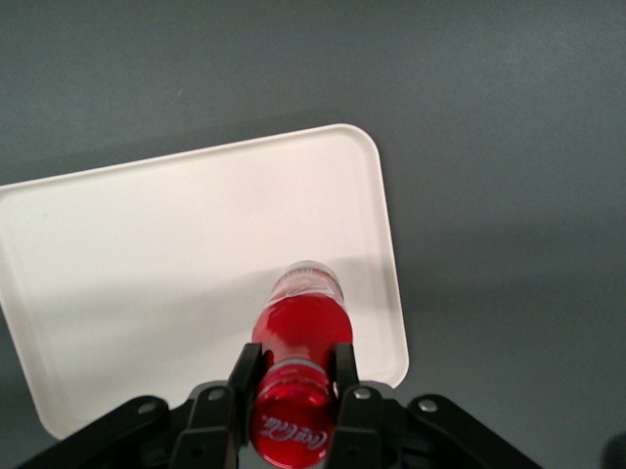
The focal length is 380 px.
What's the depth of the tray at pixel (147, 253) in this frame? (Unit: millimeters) I'd say 361mm.
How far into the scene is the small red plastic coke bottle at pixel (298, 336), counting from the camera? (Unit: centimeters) That's 15cm.
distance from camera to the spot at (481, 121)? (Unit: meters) 0.34m.
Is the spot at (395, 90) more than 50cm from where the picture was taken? No
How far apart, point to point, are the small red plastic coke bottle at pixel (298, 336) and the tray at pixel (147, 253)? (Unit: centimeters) Approximately 26cm.
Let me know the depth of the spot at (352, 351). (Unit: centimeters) Its depth is about 14cm.
